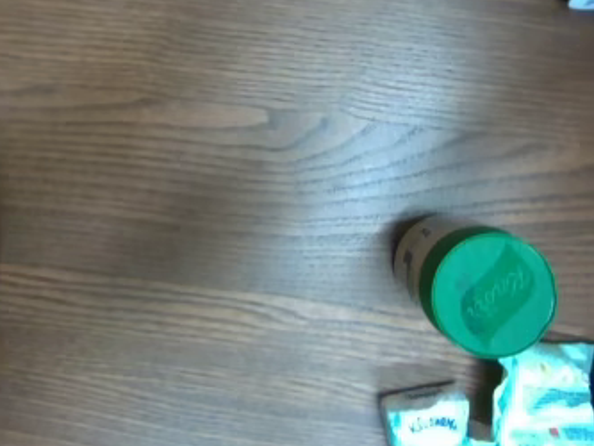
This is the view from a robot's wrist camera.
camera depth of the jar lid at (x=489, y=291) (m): 0.30
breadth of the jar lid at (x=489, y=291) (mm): 65
